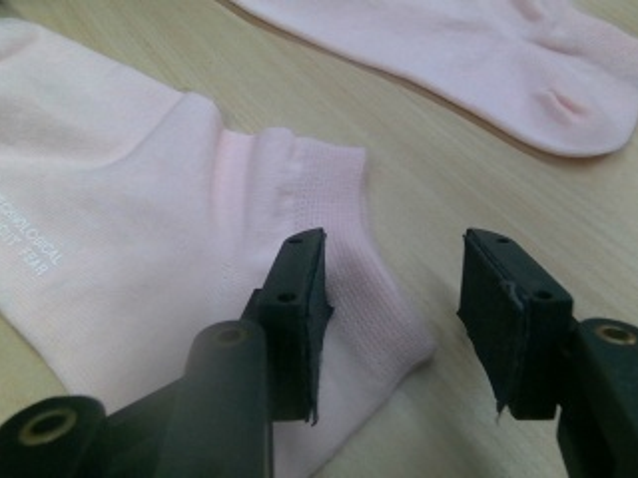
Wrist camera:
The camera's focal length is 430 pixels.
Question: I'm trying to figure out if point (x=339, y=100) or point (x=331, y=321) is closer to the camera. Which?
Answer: point (x=331, y=321)

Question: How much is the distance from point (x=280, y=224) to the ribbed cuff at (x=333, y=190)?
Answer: approx. 28 mm

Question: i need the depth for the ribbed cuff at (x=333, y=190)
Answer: approx. 131 mm

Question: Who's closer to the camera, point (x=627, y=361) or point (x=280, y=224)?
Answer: point (x=627, y=361)

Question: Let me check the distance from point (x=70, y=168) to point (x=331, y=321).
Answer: approx. 83 mm

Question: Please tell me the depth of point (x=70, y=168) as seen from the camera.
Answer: approx. 124 mm

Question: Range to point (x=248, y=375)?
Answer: approx. 58 mm

